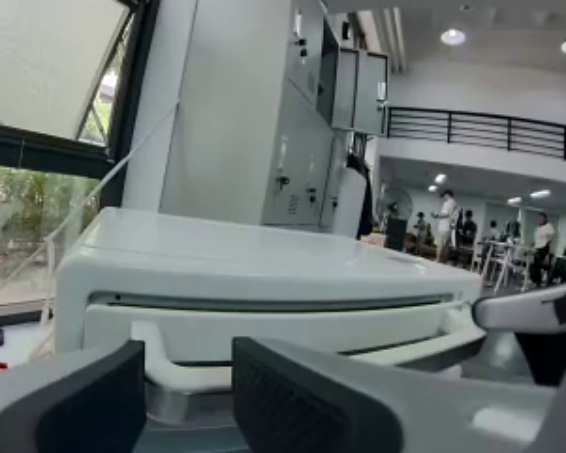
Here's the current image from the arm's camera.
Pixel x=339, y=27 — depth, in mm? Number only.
2890
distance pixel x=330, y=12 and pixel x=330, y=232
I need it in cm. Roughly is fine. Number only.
193
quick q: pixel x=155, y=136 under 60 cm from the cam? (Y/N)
N
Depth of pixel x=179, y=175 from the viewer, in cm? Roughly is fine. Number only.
93
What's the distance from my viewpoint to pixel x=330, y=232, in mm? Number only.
1511
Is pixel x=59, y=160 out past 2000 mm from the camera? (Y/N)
N
